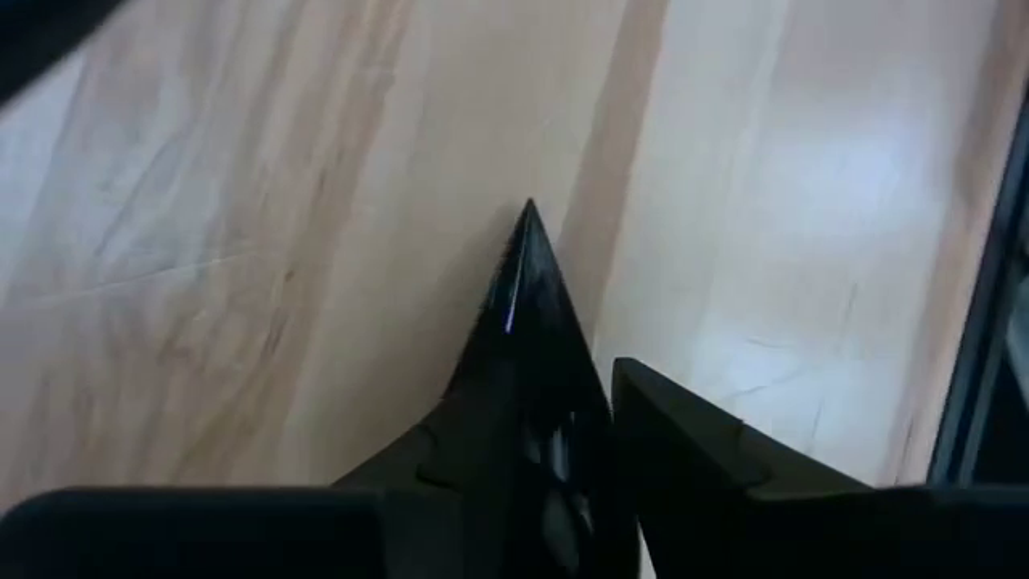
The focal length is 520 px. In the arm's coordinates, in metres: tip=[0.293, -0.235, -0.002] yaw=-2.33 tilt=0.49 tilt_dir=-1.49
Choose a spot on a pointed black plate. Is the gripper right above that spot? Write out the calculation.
Pointed black plate: at (523, 370)
Spot straight below the gripper: (566, 385)
Error right in the image ≈ -0.011 m
Error up in the image ≈ 0.004 m
Image right, in the arm's axes = (cos(yaw), sin(yaw)) = (cos(-2.33), sin(-2.33)) = (-0.688, -0.725)
Image up, in the arm's axes = (-sin(yaw), cos(yaw)) = (0.725, -0.688)
Move = error right × image right + error up × image up = -0.011 × (-0.688, -0.725) + 0.004 × (0.725, -0.688) = (0.010, 0.005) m
New position = tip + move = (0.293, -0.235) + (0.010, 0.005) = (0.303, -0.230) m
Length of the move = √(0.010² + 0.005²) = 0.011 m
Lined up (within 0.02 m)? 0.011 < 0.02, so yes
